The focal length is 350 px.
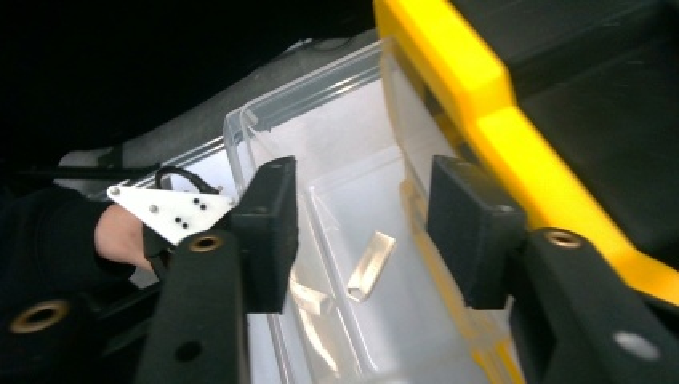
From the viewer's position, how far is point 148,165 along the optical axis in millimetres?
1352

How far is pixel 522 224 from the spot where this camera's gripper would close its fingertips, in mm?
48

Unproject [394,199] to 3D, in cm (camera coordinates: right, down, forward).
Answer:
(6.9, 0.9, 43.3)

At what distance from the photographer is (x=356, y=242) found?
42.0cm

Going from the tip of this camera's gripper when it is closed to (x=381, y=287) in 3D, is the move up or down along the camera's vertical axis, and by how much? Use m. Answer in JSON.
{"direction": "down", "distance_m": 0.101}

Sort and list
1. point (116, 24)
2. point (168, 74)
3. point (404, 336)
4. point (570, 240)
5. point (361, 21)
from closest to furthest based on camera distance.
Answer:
point (570, 240)
point (404, 336)
point (116, 24)
point (168, 74)
point (361, 21)

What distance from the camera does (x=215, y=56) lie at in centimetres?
121.5

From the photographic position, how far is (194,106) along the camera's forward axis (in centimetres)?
137.4

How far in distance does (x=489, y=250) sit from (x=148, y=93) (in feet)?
4.583

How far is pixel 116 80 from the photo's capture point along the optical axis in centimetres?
113.2

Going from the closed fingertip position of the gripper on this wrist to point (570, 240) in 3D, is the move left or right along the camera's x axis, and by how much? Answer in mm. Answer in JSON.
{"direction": "right", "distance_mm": 40}

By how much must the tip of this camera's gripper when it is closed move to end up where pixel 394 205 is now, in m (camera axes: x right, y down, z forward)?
(0.060, 0.011, 0.317)

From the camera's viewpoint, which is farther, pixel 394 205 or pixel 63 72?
pixel 63 72

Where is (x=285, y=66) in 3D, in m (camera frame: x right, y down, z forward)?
(-0.214, -0.507, 1.405)

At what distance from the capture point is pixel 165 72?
118.6 centimetres

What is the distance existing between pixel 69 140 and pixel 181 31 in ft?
1.993

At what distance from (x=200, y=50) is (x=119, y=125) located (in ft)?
1.449

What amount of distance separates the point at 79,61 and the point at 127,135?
1.200 ft

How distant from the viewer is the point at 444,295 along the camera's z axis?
0.371m

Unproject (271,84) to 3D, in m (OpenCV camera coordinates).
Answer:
(-0.268, -0.428, 1.381)

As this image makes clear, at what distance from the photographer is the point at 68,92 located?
3.595 ft

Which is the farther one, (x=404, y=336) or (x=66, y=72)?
(x=66, y=72)

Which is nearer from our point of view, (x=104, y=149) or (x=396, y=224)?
(x=396, y=224)

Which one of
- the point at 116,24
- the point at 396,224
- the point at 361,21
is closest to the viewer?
the point at 396,224

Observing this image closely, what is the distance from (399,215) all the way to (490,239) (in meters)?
0.349

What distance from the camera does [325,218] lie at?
442 mm

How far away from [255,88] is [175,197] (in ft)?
3.959
